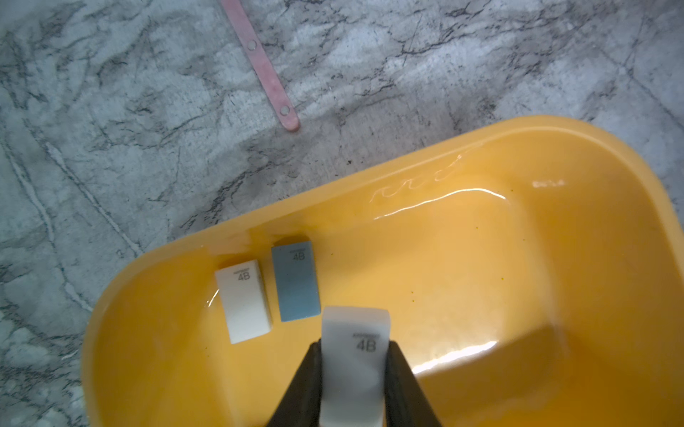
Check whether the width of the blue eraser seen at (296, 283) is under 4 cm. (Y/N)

Y.

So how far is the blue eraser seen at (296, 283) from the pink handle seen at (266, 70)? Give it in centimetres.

12.6 cm.

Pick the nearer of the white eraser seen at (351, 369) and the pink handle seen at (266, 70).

The white eraser.

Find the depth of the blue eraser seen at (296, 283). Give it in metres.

0.146 m.

